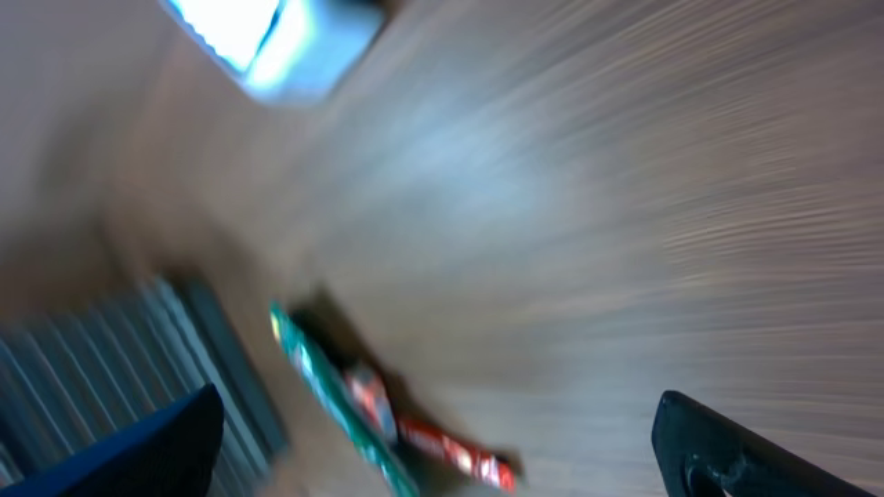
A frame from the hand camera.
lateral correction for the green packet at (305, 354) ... left
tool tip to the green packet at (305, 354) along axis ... 11.7 in
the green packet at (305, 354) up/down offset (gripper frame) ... 8.5 in down
